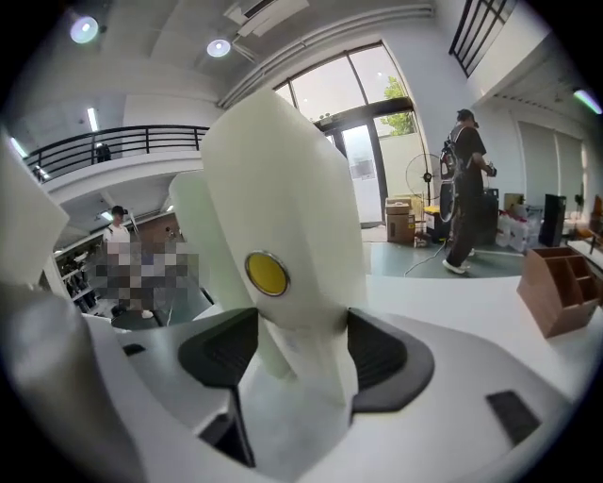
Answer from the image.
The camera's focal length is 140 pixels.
<question>Is the spot at pixel (404, 158) more distant from the camera than 400 centimetres?</question>
<answer>no</answer>
<question>Give me the depth of the spot at pixel (318, 295). Say it as you would aloud.</question>
<answer>seven centimetres</answer>
<question>The spot at pixel (412, 182) — depth? Say it as you would aloud.</question>
<answer>two hundred twenty-three centimetres</answer>
<question>Can you tell if the spot at pixel (428, 221) is closer to the camera than the spot at pixel (303, 316)?</question>
<answer>no</answer>
